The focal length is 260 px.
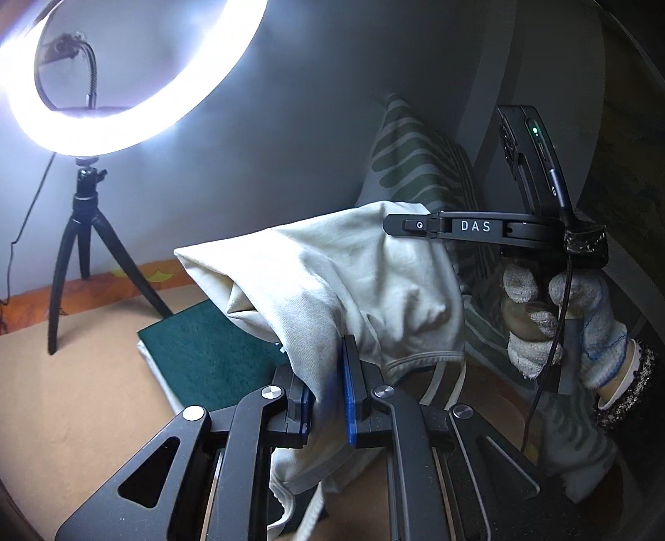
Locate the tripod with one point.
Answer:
(83,258)

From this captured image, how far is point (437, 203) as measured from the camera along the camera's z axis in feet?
1.719

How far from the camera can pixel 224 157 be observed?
365mm

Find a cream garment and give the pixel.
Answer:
(353, 283)

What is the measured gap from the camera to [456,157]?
783 mm

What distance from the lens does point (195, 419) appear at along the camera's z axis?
2.42 inches

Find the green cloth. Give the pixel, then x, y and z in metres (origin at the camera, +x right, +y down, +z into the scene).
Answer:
(208, 354), at (-0.104, 0.068, 0.197)

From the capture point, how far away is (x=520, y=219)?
0.406ft

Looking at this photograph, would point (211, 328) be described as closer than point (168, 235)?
Yes

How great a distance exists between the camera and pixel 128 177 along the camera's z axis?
264 millimetres

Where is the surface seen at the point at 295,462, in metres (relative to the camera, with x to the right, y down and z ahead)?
(-0.016, 0.093, 0.102)

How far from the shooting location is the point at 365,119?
0.529 meters

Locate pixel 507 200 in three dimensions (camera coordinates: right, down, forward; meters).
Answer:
(0.891, -0.376, 0.991)

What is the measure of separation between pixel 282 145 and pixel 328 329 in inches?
16.72

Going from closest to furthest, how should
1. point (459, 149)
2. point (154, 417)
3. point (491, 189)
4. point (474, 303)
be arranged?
point (154, 417) → point (474, 303) → point (459, 149) → point (491, 189)

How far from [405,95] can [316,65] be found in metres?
0.344

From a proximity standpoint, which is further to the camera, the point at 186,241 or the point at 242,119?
the point at 186,241

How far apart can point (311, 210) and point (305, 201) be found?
34mm

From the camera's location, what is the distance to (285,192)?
504mm

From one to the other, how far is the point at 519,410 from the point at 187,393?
1.639 ft
